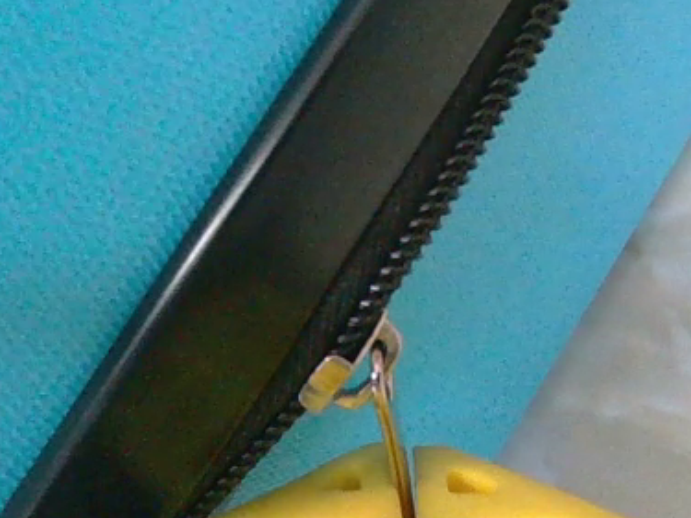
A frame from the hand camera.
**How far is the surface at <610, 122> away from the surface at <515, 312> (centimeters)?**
3.6 cm

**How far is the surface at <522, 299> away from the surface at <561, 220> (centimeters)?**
1.5 cm

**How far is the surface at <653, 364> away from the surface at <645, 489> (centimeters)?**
2.5 cm

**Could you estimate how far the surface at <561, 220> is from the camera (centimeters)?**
12.0 cm

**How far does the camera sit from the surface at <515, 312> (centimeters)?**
12.3 cm

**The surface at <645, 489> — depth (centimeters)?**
14.0 cm

